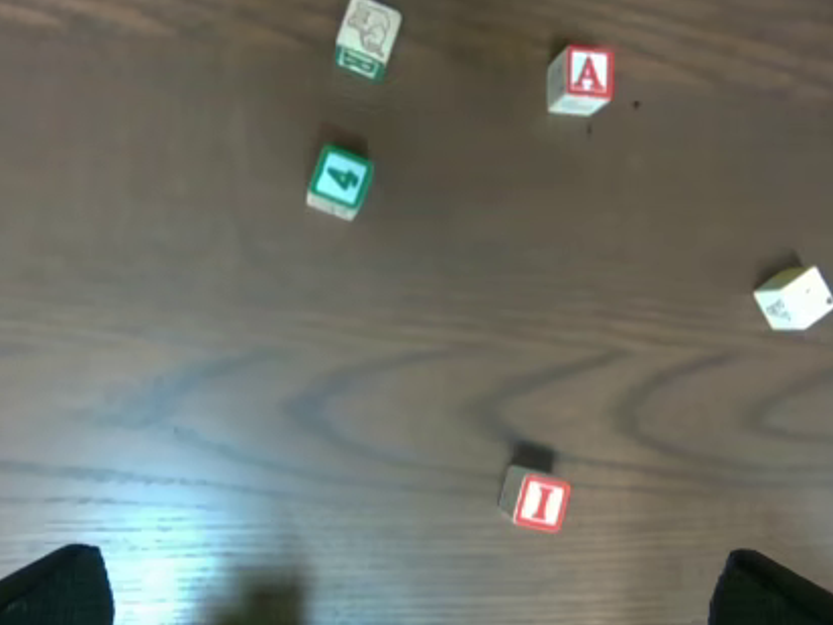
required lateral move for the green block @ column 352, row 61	left
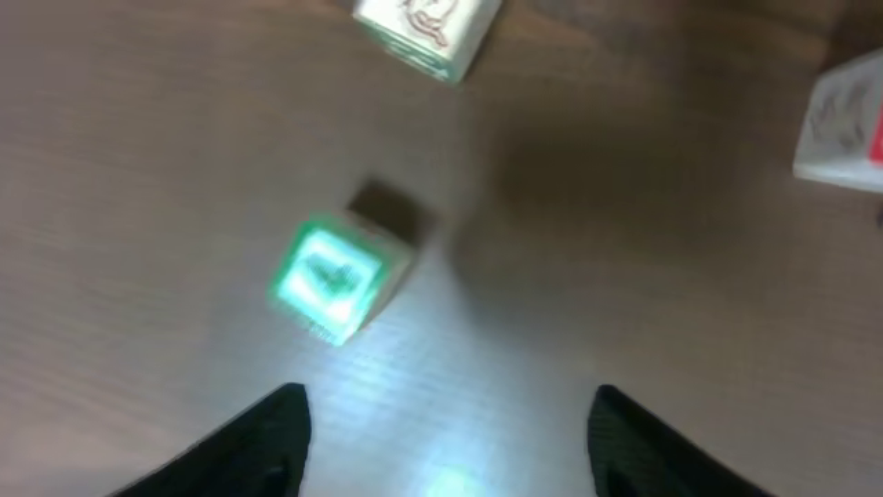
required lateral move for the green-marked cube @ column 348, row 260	left
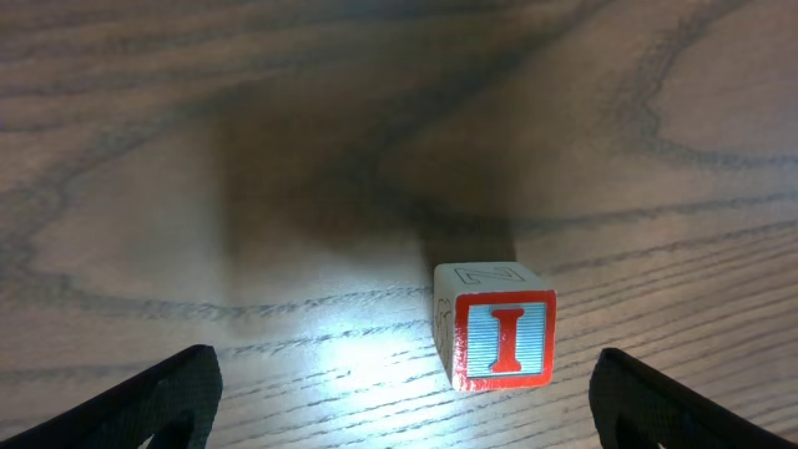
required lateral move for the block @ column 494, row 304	right
